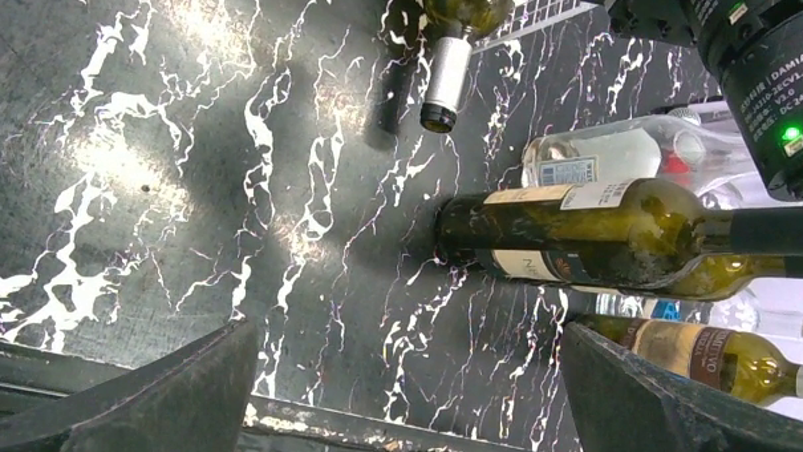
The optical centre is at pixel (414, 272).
### I'm trying to figure out where the label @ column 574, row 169 is compared to the tips of the gripper fingers. Can you give me x, y, z in centimetres? The axes follow the camera: x right, y down, z forward.
(15.1, -11.5, 33.7)

### Starting at the gripper's fingertips, how far do you go along each camera axis (x right, y down, z forward) to get to the wine bottle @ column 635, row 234? Answer in centimetres as x, y, z.
(14.2, -4.2, 18.1)

